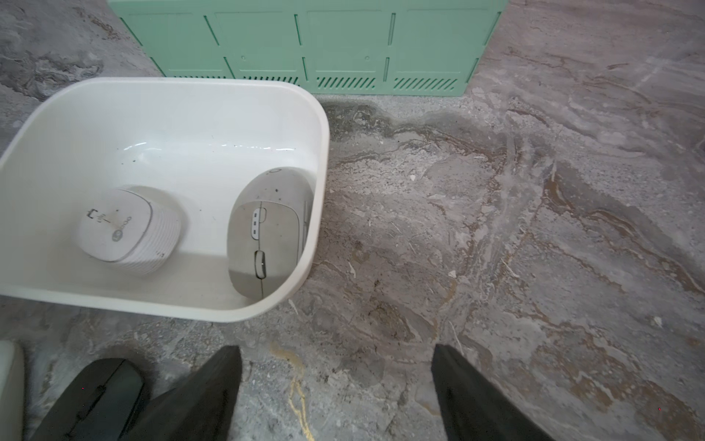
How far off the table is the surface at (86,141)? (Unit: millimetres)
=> approx. 39 millimetres
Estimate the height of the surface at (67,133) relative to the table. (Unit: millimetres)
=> approx. 53 millimetres
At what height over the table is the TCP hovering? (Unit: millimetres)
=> approx. 101 millimetres
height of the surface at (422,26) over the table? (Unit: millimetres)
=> approx. 69 millimetres
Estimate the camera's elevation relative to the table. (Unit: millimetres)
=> approx. 208 millimetres
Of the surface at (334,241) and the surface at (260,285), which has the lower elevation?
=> the surface at (334,241)
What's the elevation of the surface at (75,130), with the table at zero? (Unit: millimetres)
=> approx. 50 millimetres
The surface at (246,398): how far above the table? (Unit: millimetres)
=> approx. 0 millimetres
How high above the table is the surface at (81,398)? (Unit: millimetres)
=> approx. 25 millimetres
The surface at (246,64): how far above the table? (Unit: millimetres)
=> approx. 34 millimetres
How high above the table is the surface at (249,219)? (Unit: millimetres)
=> approx. 40 millimetres
